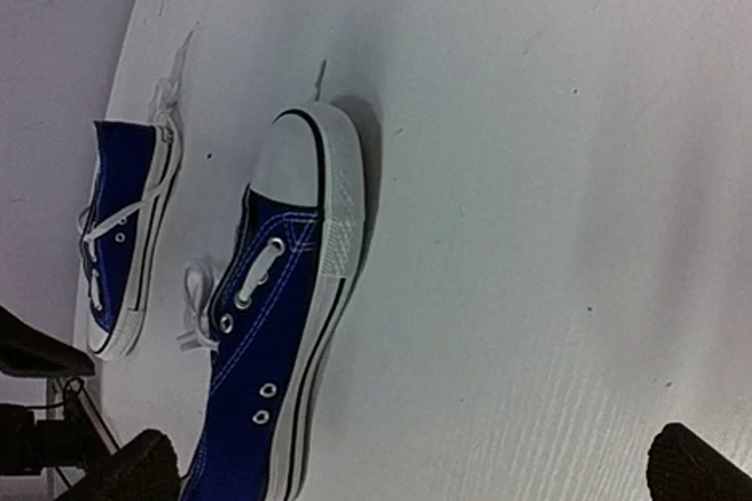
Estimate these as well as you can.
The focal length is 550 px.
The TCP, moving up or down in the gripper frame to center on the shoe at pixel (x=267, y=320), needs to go 89 mm down.
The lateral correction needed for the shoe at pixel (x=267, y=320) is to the left.
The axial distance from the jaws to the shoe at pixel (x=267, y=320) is 143 mm.
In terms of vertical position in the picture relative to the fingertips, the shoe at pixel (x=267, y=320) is further up.
